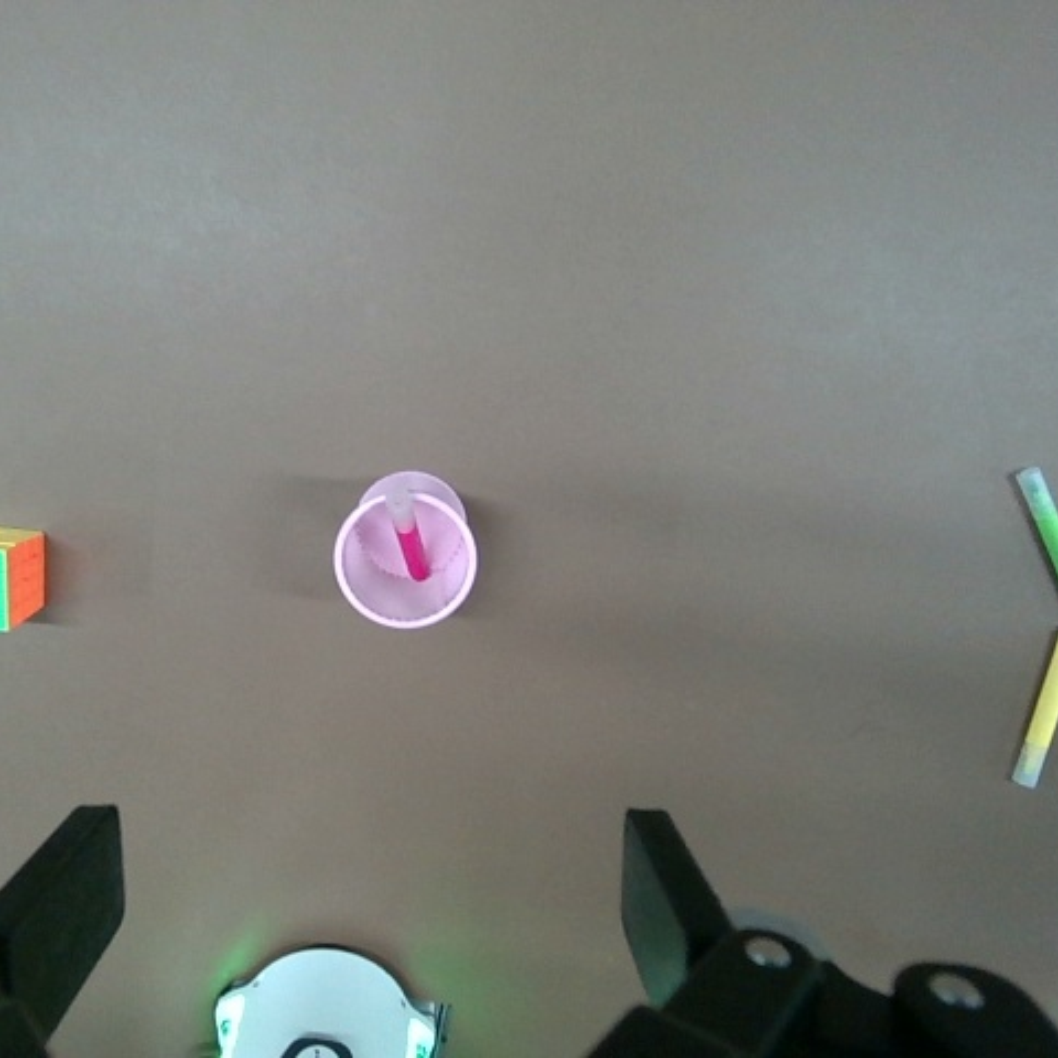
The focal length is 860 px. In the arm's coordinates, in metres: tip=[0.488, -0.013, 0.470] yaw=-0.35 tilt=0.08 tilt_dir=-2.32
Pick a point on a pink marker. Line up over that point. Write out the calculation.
Pink marker: at (400, 501)
Spot straight below the gripper: (433, 521)
Gap right in the picture ~ -0.018 m
Gap up in the picture ~ 0.024 m
Picture right, in the arm's axes = (cos(yaw), sin(yaw)) = (cos(-0.35), sin(-0.35)) = (0.939, -0.343)
Picture up, in the arm's axes = (-sin(yaw), cos(yaw)) = (0.343, 0.939)
Move = gap right * picture right + gap up * picture up = -0.018 * (0.939, -0.343) + 0.024 * (0.343, 0.939) = (-0.009, 0.029) m
New position = tip + move = (0.488, -0.013) + (-0.009, 0.029) = (0.479, 0.016) m
Length of the move = sqrt((-0.009)**2 + 0.029**2) = 0.030 m
Lined up before moving (within 0.02 m)? 0.030 >= 0.02, so no
